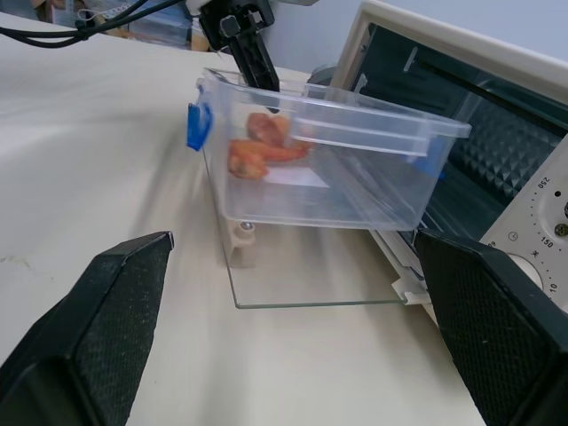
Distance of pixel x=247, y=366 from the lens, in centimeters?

The camera is 19.5 cm from pixel x=247, y=366.

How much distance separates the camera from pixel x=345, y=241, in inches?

Close to 12.7 in.

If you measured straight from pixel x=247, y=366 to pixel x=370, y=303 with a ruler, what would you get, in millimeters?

Roughly 112 mm in a straight line.

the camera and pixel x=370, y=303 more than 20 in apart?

no

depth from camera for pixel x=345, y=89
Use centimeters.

It's 40.1 cm away.

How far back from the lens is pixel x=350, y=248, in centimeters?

The depth is 31.6 cm.

